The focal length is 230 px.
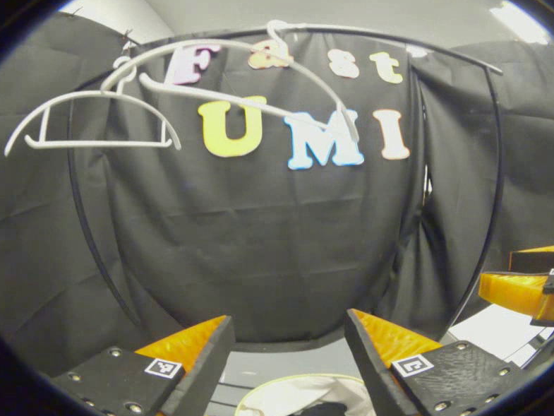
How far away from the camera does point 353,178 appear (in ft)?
2.941

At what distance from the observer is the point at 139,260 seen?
100.7cm

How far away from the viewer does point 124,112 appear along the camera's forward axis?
0.856 metres

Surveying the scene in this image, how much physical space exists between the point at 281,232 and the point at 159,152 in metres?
0.684

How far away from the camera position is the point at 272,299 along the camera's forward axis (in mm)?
1004

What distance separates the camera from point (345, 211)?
36.27 inches

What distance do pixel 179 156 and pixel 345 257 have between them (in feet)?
2.946

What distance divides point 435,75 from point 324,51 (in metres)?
0.599

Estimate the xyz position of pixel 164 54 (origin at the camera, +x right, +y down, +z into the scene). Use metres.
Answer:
(-0.615, -0.923, 0.824)

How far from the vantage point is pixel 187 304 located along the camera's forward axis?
1046mm

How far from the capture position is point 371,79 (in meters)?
0.846

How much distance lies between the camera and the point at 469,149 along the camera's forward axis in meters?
0.766

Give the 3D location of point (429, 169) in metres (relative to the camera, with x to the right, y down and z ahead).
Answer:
(0.710, -0.201, 0.867)

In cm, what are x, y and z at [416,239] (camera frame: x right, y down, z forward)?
(71.7, 19.0, 100.1)

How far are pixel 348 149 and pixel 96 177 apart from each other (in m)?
1.204

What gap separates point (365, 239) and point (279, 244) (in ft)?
1.277

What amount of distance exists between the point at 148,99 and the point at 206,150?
47.7cm

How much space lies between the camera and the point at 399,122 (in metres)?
0.867
